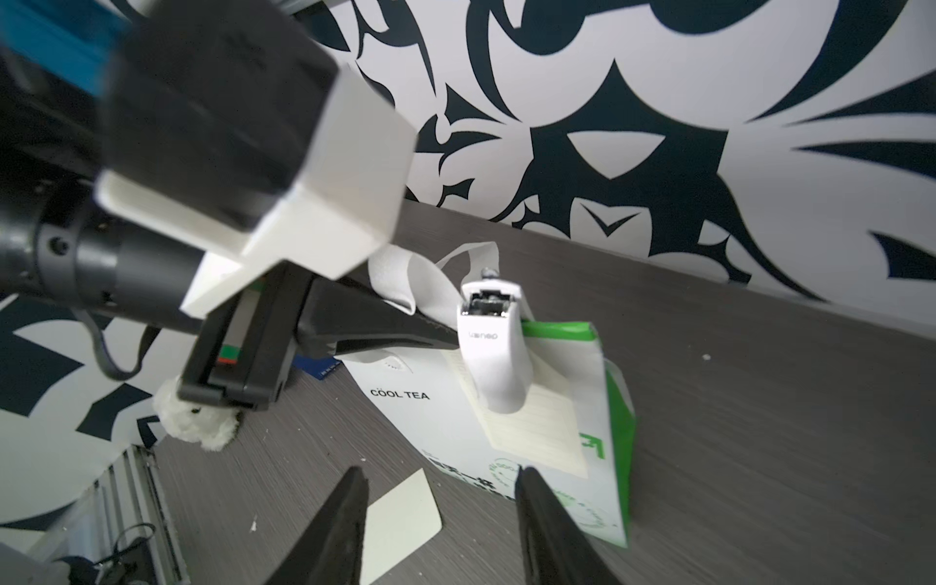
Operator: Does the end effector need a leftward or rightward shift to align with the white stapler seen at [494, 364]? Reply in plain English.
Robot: For the white stapler seen at [494, 364], it's right.
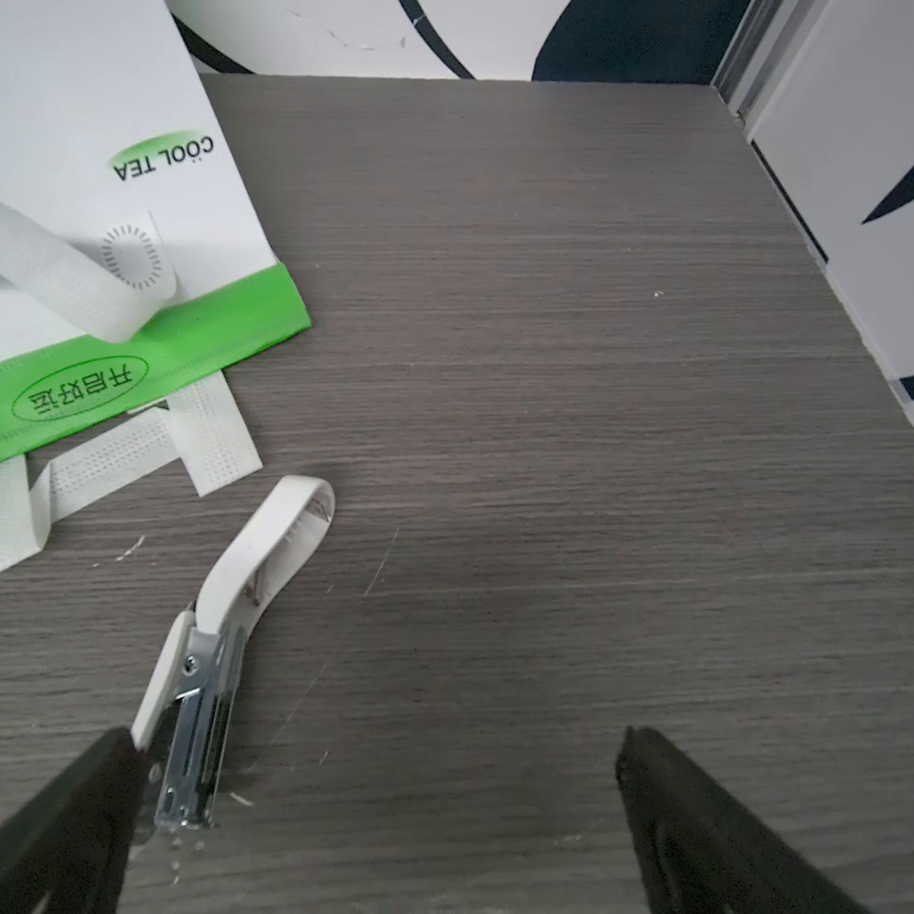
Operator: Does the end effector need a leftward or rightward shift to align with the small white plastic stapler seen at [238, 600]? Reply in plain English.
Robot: For the small white plastic stapler seen at [238, 600], it's left.
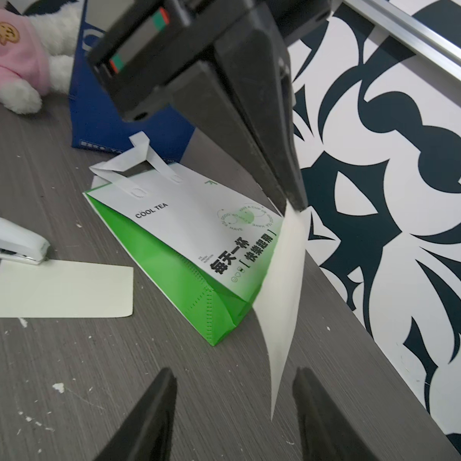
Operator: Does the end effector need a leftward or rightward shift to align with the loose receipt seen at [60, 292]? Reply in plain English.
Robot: For the loose receipt seen at [60, 292], it's left.
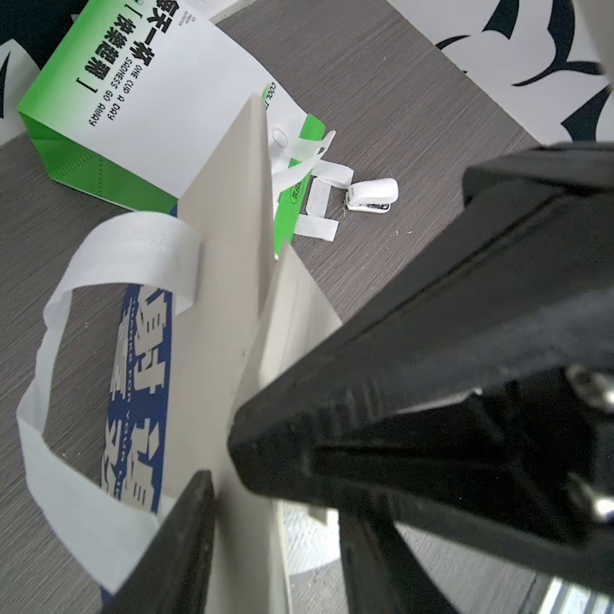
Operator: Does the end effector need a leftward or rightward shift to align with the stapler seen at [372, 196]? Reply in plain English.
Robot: For the stapler seen at [372, 196], it's right.
